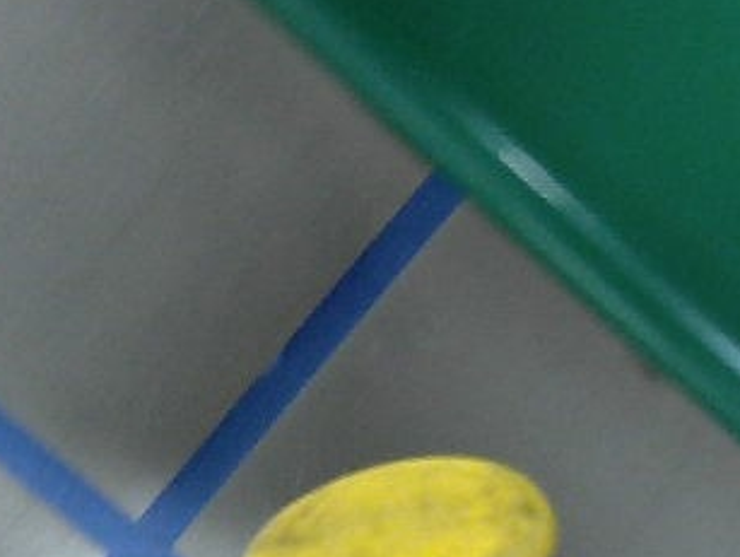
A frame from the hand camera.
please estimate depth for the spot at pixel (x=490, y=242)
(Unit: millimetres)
about 269 mm
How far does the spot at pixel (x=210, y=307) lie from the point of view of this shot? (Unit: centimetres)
about 26.3 cm
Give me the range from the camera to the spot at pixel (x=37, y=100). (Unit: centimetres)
about 26.1 cm
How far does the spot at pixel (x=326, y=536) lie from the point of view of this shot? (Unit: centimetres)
about 14.1 cm
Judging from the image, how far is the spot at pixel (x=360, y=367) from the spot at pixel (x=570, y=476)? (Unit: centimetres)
about 5.8 cm
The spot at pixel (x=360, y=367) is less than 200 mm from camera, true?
no
